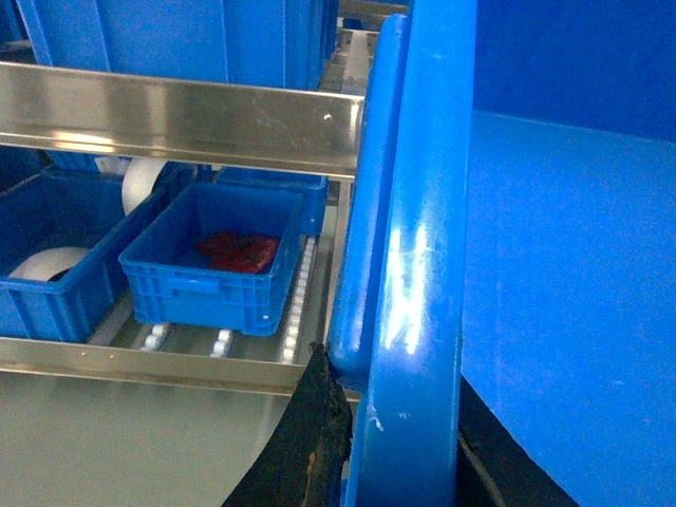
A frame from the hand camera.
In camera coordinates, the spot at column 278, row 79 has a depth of 18.3 inches.
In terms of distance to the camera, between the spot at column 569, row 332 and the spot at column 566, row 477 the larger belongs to the spot at column 569, row 332.
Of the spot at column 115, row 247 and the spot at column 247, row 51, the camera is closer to the spot at column 247, row 51.
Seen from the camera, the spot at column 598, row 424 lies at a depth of 8.8 inches.
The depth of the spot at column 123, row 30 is 17.3 inches.
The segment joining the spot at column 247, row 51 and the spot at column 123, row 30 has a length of 5.1 inches.
